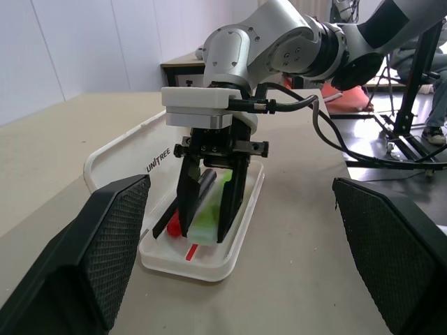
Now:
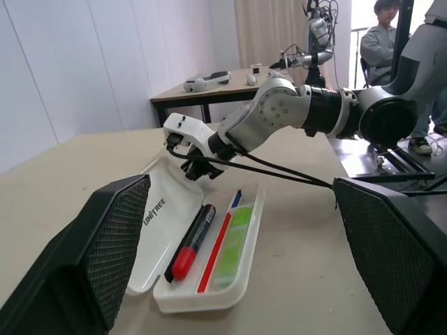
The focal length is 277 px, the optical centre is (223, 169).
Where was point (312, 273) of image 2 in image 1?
[298, 246]
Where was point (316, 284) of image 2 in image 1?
[300, 256]
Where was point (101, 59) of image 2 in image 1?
[112, 17]
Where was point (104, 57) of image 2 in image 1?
[115, 15]
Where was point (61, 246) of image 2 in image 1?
on the gripper
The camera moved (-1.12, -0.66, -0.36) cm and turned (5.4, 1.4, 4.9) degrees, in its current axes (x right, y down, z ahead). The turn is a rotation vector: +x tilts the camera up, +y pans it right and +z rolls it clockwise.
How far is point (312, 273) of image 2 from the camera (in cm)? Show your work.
Same point in image 1: (298, 246)
Lens distortion: small
Corrected for the turn = (298, 246) rotated by (-5.4, -1.4, -4.9) degrees = (300, 268)
Disparity in x = 300 − 312 = -12 px
Pixels from centre = 300 − 223 = 77 px
Depth = (focal length × move right − pixels from centre × move ahead) / disparity = (277 × (-1.12) − 77 × (-0.36)) / (-12) = (-310.24 − (-27.72)) / (-12) = -282.52 / (-12) = 23.5 cm
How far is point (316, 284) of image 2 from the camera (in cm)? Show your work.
Same point in image 1: (300, 256)
Lens distortion: small
Corrected for the turn = (300, 256) rotated by (-5.4, -1.4, -4.9) degrees = (304, 278)
Disparity in x = 304 − 316 = -12 px
Pixels from centre = 304 − 223 = 81 px
Depth = (focal length × move right − pixels from centre × move ahead) / disparity = (277 × (-1.12) − 81 × (-0.36)) / (-12) = (-310.24 − (-29.16)) / (-12) = -281.08 / (-12) = 23.4 cm
